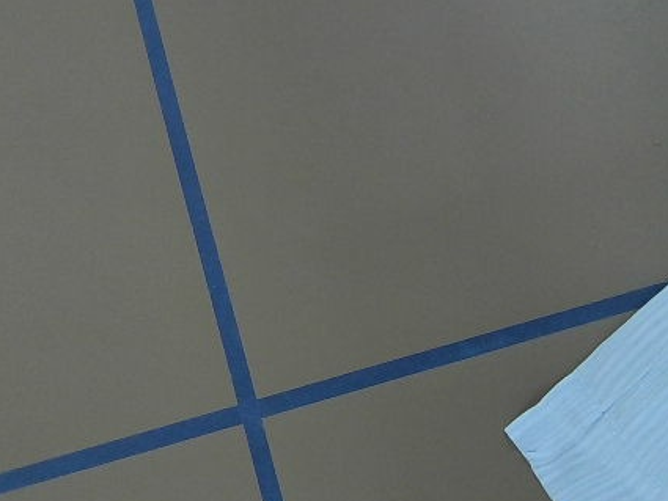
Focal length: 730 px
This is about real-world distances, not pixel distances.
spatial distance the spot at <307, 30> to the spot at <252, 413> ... 21.2 cm
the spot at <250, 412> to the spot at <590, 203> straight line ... 21.3 cm
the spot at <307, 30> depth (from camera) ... 41.0 cm
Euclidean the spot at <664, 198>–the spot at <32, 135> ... 34.5 cm
